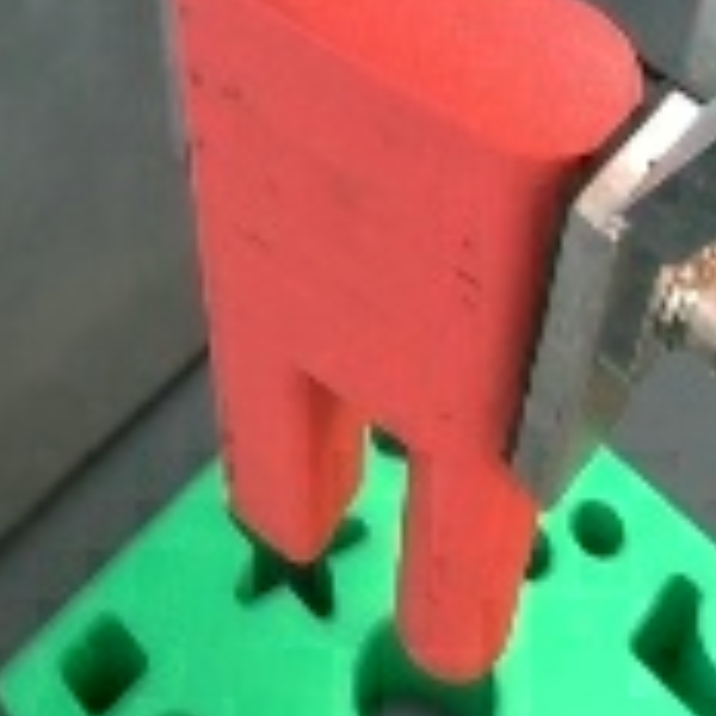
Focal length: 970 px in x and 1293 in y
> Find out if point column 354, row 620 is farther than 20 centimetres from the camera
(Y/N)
Y.
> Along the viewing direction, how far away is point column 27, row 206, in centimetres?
It's 41.9 centimetres away.
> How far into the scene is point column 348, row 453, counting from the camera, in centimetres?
Somewhere near 19.9 centimetres.
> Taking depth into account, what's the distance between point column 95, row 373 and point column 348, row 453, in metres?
Straight line: 0.276 metres.
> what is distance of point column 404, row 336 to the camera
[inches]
Point column 404, row 336 sits about 5.7 inches away.
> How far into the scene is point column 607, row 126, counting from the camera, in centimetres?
It's roughly 11.9 centimetres from the lens.
